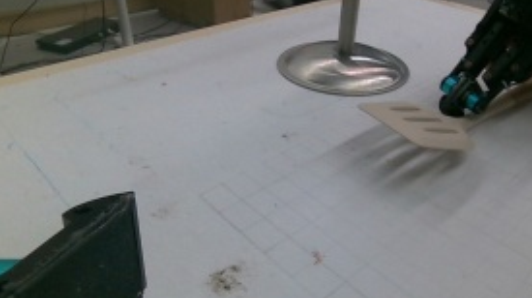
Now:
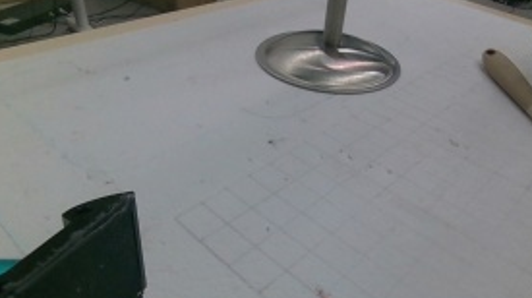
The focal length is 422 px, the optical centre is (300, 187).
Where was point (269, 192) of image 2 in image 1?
[280, 176]
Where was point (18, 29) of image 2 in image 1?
[71, 49]
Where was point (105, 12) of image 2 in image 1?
[148, 31]
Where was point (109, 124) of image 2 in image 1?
[148, 121]
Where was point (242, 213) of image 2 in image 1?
[255, 192]
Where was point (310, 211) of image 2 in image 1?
[313, 192]
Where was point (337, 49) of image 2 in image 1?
[350, 57]
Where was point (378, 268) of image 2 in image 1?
[368, 237]
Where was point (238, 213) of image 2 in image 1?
[252, 192]
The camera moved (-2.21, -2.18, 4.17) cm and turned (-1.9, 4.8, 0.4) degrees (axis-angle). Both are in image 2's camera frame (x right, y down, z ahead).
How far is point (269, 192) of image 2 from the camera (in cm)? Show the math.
Match in image 1: (280, 176)
Lens distortion: small
Corrected for the turn = (280, 176) rotated by (1.9, -4.8, -0.4) degrees = (244, 162)
Parallax in y = 162 - 192 = -30 px
Pixels from centre = 162 - 187 = -25 px
Depth = (focal length * move down - pixels from centre * move ahead) / parallax = (422 * (-2.18) - (-25) * 4.17) / (-30) = (-919.96 - (-104.25)) / (-30) = -815.71 / (-30) = 27.2 cm
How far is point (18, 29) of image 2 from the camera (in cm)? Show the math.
Match in image 1: (71, 49)
Lens distortion: small
Corrected for the turn = (71, 49) rotated by (1.9, -4.8, -0.4) degrees = (19, 28)
Parallax in x = 19 - 18 = 1 px, too small to triangulate
Depth by eye ≈ 171.7 cm
